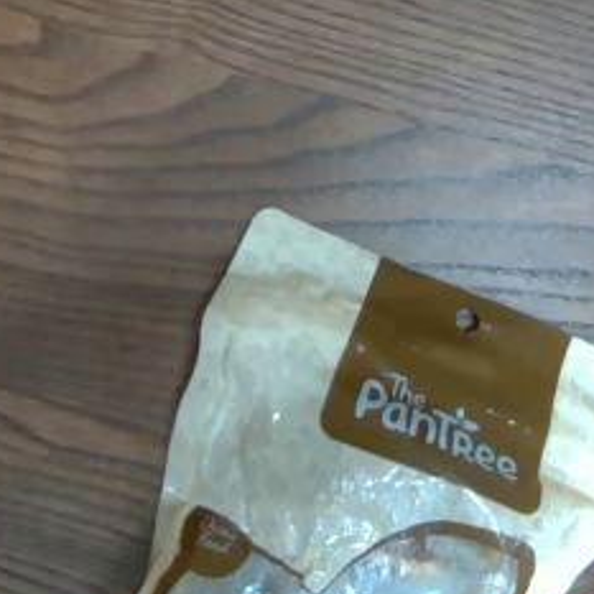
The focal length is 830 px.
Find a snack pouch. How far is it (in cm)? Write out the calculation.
Position in the image: (421, 447)
Edges: (172, 445), (581, 573)
Span in pixels = √((581 - 172)² + (573 - 445)²) = 429 px
Real span ≈ 13.5 cm
Distance from the camera = focal length × real span / span in pixels = 830 × 13.5 / 429 = 26.1 cm
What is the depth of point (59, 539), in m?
0.270
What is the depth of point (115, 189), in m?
0.279
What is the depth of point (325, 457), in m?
0.244
